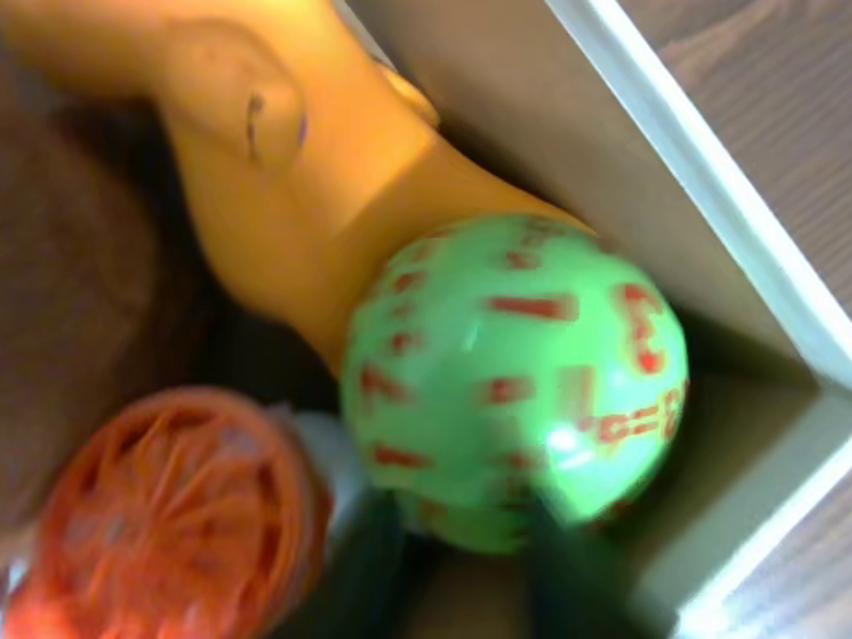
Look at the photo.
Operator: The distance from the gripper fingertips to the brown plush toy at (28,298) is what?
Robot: approx 8.3 centimetres
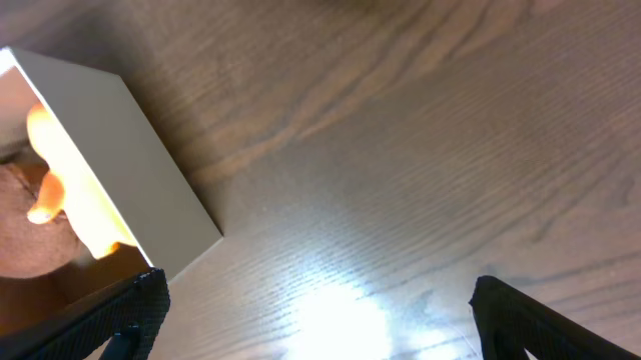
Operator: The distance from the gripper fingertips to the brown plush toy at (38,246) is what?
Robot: approx 28.8 centimetres
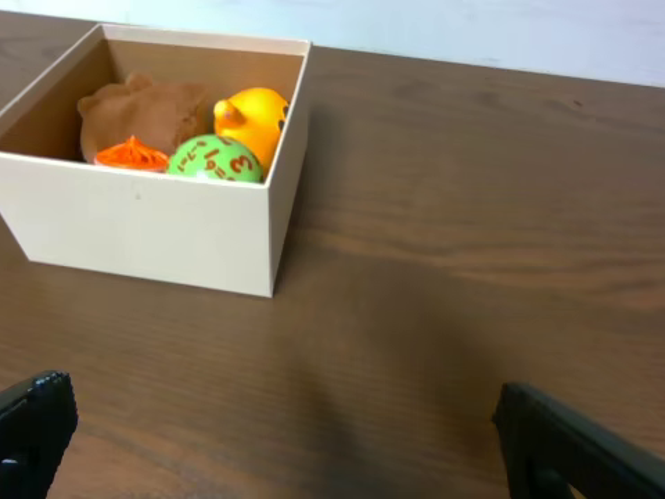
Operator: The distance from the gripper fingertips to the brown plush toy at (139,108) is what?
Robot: approx 30.0 centimetres
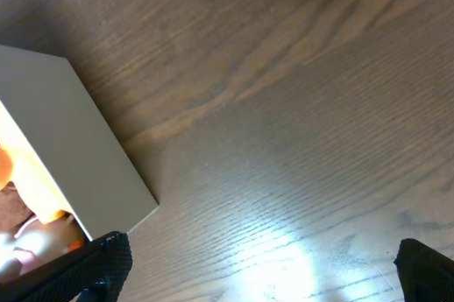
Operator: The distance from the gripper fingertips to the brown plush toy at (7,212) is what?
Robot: approx 29.4 centimetres
